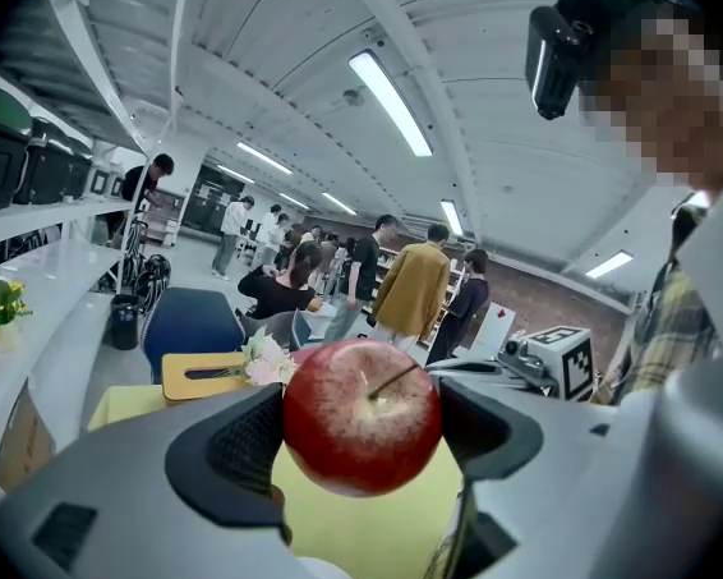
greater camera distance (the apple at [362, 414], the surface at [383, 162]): the surface at [383, 162]
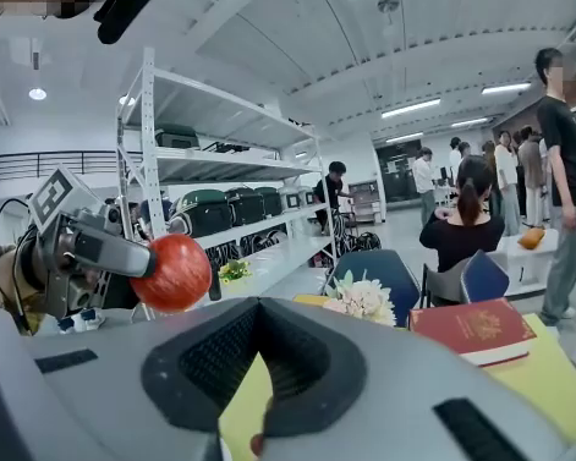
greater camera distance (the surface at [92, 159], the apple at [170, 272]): the surface at [92, 159]
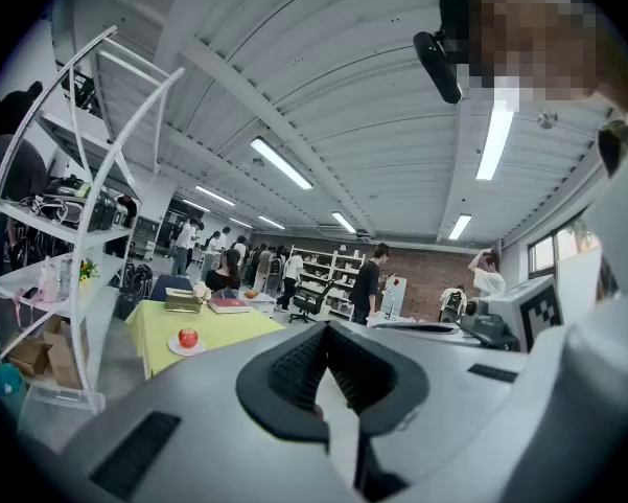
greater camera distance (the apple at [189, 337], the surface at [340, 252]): the surface at [340, 252]
